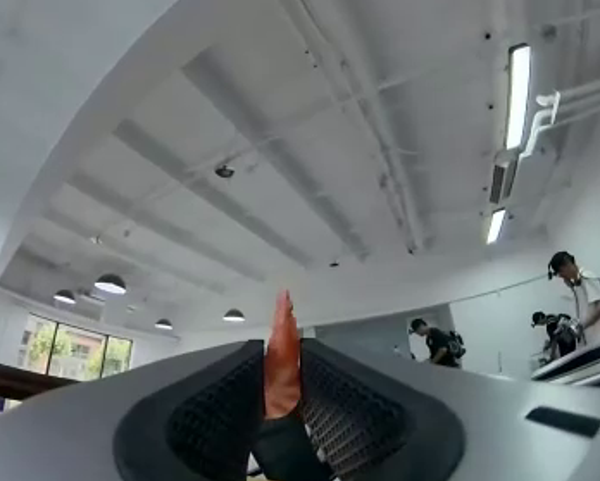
Input: For this image, determine the depth of the point at (333,138). Report lengths in feet. Reply in plain English.
Output: The range from the camera to the point at (333,138) is 10 feet.
Input: Please tell me the depth of the point at (316,243) as seen from the camera. Report lengths in feet. Reply in plain English.
Output: The range from the camera to the point at (316,243) is 19 feet.
Input: Can you measure the point at (342,71) to the point at (126,124) (feet)? Reply in plain English.
Output: The point at (342,71) and the point at (126,124) sit about 9 feet from each other.
Input: Can you tell how far the point at (293,150) is from the camera (feet)? Reply in plain English.
Output: The z-distance from the camera to the point at (293,150) is 11 feet.
Input: The point at (126,124) is it farther from camera than the point at (342,71)? (yes/no)
Output: Yes
Input: Which one's further back, the point at (312,166) or the point at (511,161)? Reply in plain English.
Output: For the point at (312,166) versus the point at (511,161), the deeper object is the point at (312,166).
Input: What's the as-the-crow-flies distance from the point at (333,138) to the point at (312,166) (feet)? Reply in plain English.
Output: The real-world distance between the point at (333,138) and the point at (312,166) is approximately 2 feet.
